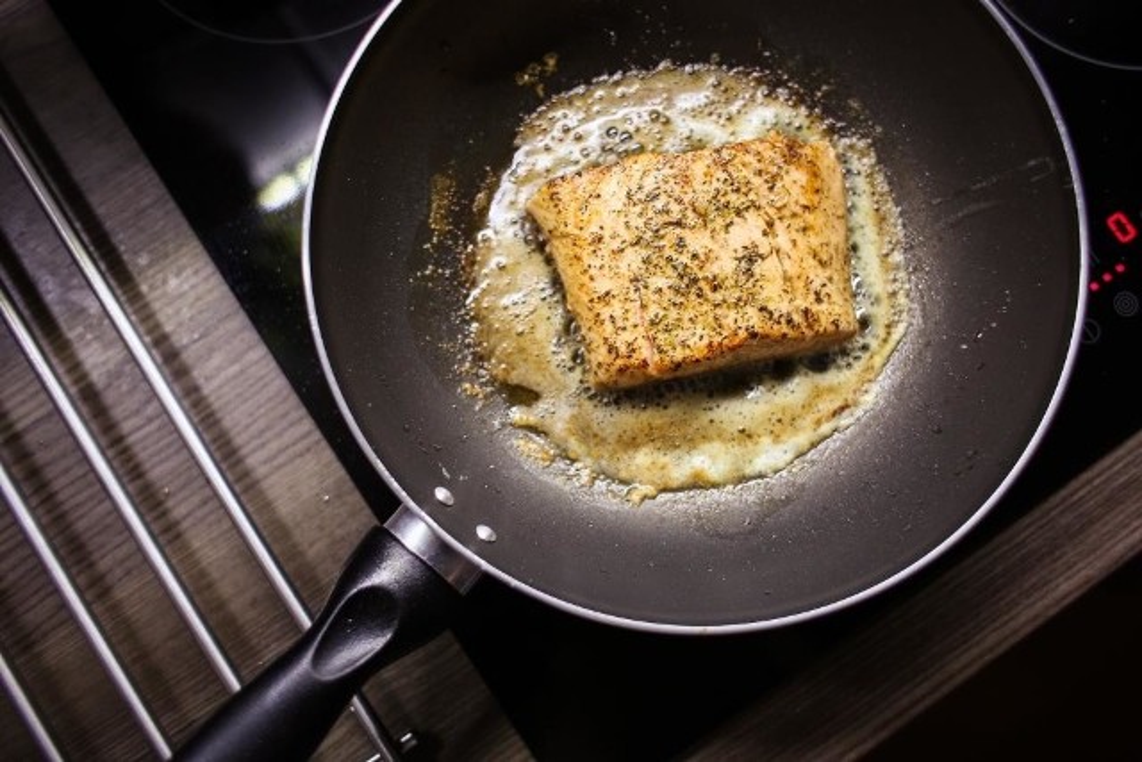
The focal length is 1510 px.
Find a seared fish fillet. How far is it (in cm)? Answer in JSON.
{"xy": [702, 257], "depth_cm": 57.7}
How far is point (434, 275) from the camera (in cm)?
59.9
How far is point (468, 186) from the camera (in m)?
0.605
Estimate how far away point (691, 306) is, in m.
0.575
